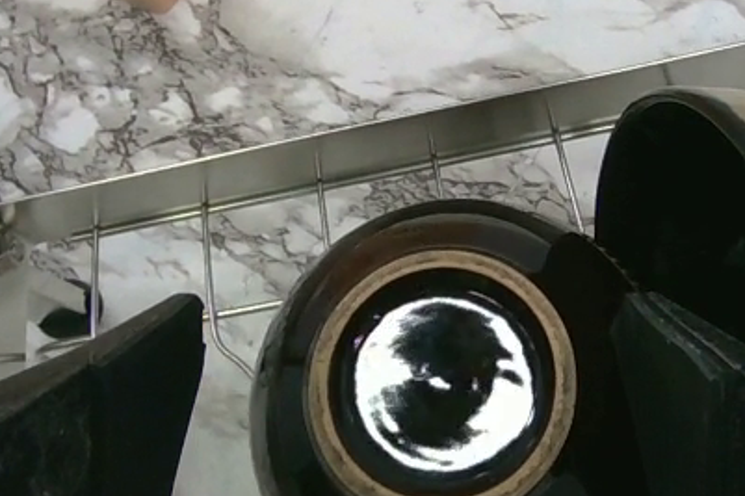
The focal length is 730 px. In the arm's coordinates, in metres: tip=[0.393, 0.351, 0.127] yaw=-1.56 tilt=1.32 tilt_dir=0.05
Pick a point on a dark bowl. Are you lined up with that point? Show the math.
Dark bowl: at (446, 450)
Where the gripper would land, going straight down: (413, 311)
Error right in the picture ~ 0.007 m
Error up in the picture ~ -0.028 m
Picture right, in the arm's axes = (cos(yaw), sin(yaw)) = (cos(-1.56), sin(-1.56)) = (0.011, -1.000)
Picture up, in the arm's axes = (-sin(yaw), cos(yaw)) = (1.000, 0.011)
Move = error right * picture right + error up * picture up = 0.007 * (0.011, -1.000) + (-0.028) * (1.000, 0.011) = (-0.028, -0.007) m
Target = tip + move = (0.393, 0.351) + (-0.028, -0.007) = (0.365, 0.344) m
Distance to move = sqrt((-0.028)**2 + (-0.007)**2) = 0.029 m
Lined up (within 0.02 m)? 0.029 >= 0.02, so no
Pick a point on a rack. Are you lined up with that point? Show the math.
Rack: at (78, 212)
Where the gripper would land, going straight down: (413, 311)
Error right in the picture ~ -0.111 m
Error up in the picture ~ 0.050 m
Picture right, in the arm's axes = (cos(yaw), sin(yaw)) = (cos(-1.56), sin(-1.56)) = (0.011, -1.000)
Picture up, in the arm's axes = (-sin(yaw), cos(yaw)) = (1.000, 0.011)
Move = error right * picture right + error up * picture up = -0.111 * (0.011, -1.000) + 0.050 * (1.000, 0.011) = (0.049, 0.112) m
Target = tip + move = (0.393, 0.351) + (0.049, 0.112) = (0.442, 0.463) m
Distance to move = sqrt(0.049**2 + 0.112**2) = 0.122 m
Lined up (within 0.02 m)? 0.122 >= 0.02, so no
